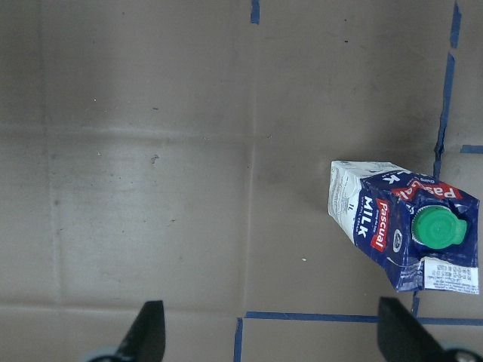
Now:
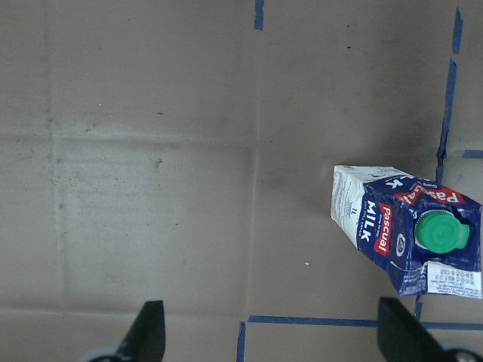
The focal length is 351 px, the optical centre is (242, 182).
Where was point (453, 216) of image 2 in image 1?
[450, 212]
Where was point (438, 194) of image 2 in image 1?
[435, 189]
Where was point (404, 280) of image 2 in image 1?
[401, 276]
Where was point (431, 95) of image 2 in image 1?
[429, 90]
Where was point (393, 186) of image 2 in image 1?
[390, 182]
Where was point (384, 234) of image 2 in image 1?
[381, 230]
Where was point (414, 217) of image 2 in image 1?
[411, 213]
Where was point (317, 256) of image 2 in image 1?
[314, 252]
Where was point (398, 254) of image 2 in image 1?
[395, 250]
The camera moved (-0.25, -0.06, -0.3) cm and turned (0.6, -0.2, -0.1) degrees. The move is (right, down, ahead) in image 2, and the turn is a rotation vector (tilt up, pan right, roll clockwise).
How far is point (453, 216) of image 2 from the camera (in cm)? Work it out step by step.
Match in image 1: (450, 212)
Lens distortion: small
Without the rotation = (450, 212) rotated by (-0.6, 0.2, 0.1) degrees = (452, 216)
Parallax in x = 452 − 453 = -1 px, too small to triangulate
Estimated depth ≈ 25.5 cm
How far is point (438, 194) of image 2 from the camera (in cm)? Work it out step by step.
Match in image 1: (435, 189)
Lens distortion: small
Without the rotation = (435, 189) rotated by (-0.6, 0.2, 0.1) degrees = (437, 193)
Parallax in x = 437 − 438 = -1 px, too small to triangulate
Estimated depth ≈ 27.8 cm
